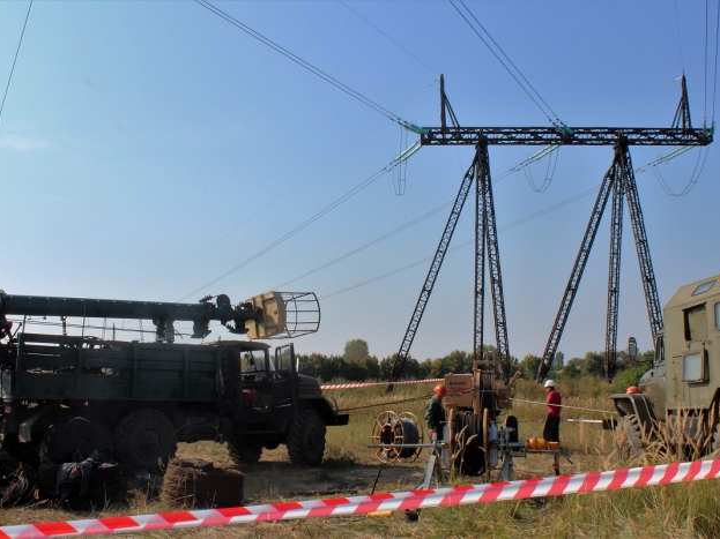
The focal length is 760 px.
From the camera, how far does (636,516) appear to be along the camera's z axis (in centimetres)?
664

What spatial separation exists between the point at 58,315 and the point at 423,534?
8.21 meters

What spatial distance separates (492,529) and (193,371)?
727 centimetres

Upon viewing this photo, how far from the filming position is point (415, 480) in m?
11.8

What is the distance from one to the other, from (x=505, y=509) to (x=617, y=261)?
2679 cm

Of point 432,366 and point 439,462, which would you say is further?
point 432,366

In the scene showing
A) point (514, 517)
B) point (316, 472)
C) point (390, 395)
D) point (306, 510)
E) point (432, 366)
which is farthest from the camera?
point (432, 366)

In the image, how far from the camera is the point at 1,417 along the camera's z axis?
11366mm

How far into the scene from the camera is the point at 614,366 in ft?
105

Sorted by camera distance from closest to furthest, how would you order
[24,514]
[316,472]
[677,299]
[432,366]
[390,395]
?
[24,514] → [677,299] → [316,472] → [390,395] → [432,366]

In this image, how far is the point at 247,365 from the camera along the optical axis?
571 inches

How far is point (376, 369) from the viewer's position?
52.6m

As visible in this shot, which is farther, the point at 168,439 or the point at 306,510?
the point at 168,439

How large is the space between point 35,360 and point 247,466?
4.67 metres

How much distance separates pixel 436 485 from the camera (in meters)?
8.29

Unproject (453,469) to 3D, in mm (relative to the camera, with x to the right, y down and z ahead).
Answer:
(1058, 2258, 8532)

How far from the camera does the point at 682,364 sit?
33.6 feet

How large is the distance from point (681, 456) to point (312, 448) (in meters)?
7.95

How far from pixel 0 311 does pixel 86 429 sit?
2557 mm

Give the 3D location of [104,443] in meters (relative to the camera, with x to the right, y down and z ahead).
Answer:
(-3.76, 2.57, 11.17)

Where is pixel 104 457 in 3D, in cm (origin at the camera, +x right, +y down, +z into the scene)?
(-340, 251, 1009)

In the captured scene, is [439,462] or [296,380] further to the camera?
[296,380]

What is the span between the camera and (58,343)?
11454 mm
